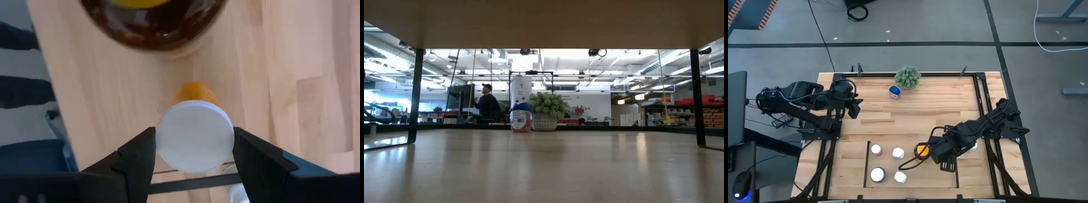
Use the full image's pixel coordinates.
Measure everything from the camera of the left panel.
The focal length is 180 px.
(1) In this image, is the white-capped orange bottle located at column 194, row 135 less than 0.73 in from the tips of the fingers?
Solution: Yep
